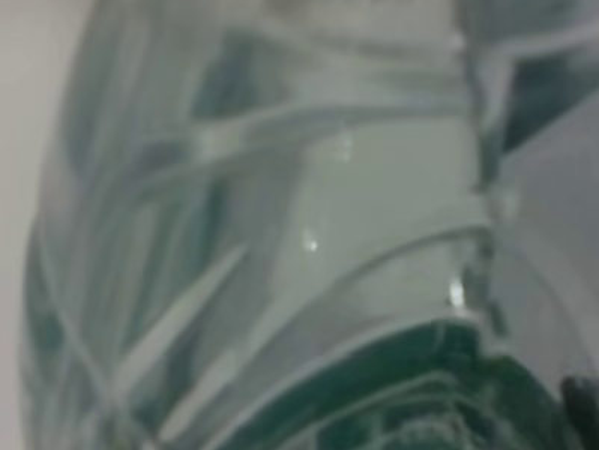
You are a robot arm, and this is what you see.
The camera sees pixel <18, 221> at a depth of 25.8 cm.
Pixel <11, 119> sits 23.9 cm from the camera.
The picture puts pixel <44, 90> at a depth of 24.4 cm.
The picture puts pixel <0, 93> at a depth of 23.4 cm.
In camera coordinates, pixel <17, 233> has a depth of 25.9 cm.
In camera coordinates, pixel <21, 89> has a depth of 23.8 cm.
